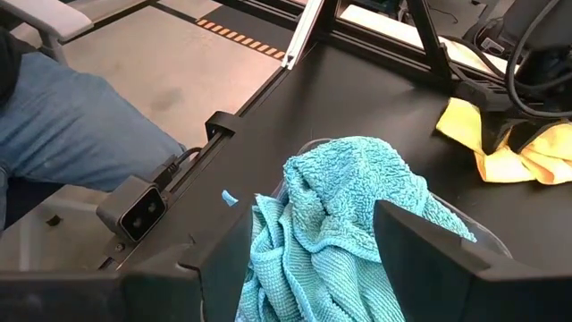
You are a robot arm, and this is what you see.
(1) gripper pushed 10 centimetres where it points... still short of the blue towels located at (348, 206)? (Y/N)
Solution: N.
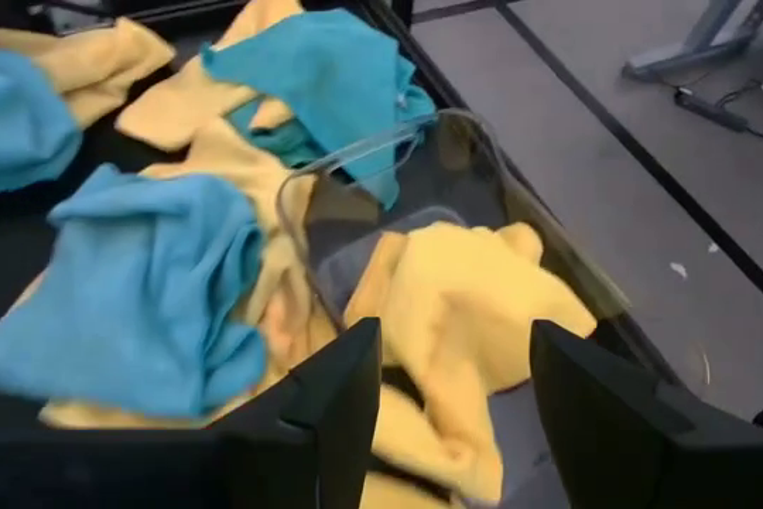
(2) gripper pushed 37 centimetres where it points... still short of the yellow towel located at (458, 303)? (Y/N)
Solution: N.
